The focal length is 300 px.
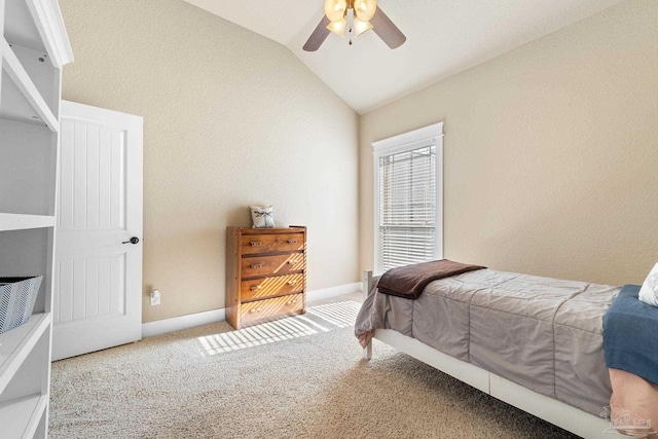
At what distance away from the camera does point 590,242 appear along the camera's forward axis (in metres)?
2.32

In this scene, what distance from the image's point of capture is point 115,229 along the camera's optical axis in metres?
2.52

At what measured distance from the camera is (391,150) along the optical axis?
12.8 ft

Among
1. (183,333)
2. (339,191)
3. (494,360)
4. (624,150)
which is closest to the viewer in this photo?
(494,360)

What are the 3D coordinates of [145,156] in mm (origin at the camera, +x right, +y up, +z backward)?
(-1697, 580, -2734)

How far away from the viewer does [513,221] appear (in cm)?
276

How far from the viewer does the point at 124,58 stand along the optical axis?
2629 millimetres

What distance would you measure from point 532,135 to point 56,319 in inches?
165

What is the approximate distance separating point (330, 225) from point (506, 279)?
7.90 ft

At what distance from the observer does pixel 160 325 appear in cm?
281

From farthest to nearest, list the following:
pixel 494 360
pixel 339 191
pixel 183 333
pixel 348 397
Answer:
pixel 339 191 → pixel 183 333 → pixel 348 397 → pixel 494 360

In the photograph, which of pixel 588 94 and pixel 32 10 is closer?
pixel 32 10

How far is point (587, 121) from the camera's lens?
7.63 ft

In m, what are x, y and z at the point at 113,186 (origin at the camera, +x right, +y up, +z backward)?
(-1.83, 0.28, -2.52)

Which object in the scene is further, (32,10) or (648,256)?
(648,256)

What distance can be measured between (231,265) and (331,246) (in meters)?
1.47

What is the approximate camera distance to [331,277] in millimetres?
4098

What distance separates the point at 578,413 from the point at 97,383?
271cm

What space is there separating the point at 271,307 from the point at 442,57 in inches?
125

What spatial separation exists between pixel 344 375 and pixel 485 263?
6.01 feet

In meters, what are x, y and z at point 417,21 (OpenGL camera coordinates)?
(0.83, 1.85, -2.76)

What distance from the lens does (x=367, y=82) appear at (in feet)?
12.2

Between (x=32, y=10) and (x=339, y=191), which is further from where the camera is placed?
(x=339, y=191)
